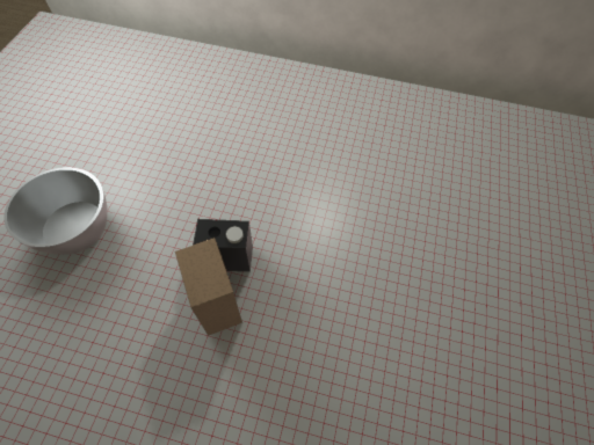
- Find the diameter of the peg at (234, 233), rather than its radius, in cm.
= 2
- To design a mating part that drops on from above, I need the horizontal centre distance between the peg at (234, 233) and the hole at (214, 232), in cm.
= 3
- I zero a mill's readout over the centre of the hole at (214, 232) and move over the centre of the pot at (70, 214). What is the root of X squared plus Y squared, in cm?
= 24
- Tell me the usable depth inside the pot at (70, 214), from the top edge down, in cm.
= 6
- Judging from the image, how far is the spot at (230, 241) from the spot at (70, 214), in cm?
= 30
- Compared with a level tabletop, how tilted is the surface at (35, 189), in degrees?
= 79
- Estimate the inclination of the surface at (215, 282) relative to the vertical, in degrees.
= 90
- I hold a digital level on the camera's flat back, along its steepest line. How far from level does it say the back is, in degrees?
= 30
